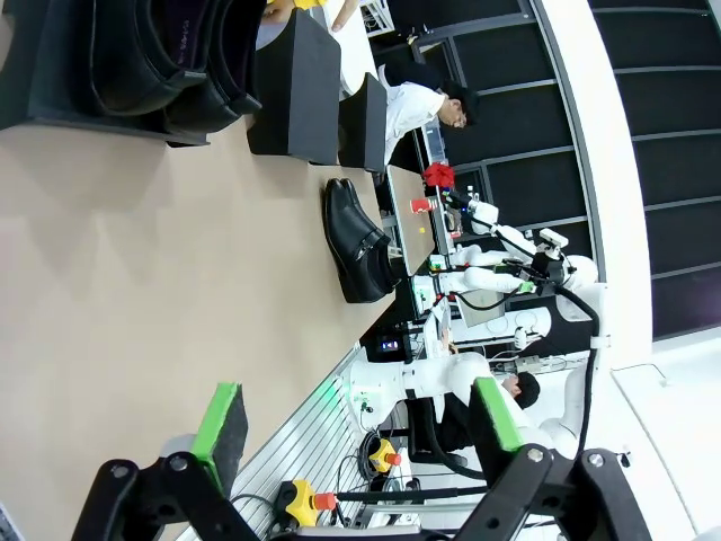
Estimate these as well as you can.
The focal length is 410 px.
Query: So how far is the surface at (257,28) from the surface at (96,59)?
Result: 13.5cm
Query: So how far is the surface at (81,152) from the surface at (643,55)?
Result: 513.2cm
Query: So how far is the surface at (392,396) from the surface at (606,52)?
Result: 453.6cm
Query: Checking: how far is the surface at (96,59) from my camera right now?
Result: 20.8cm
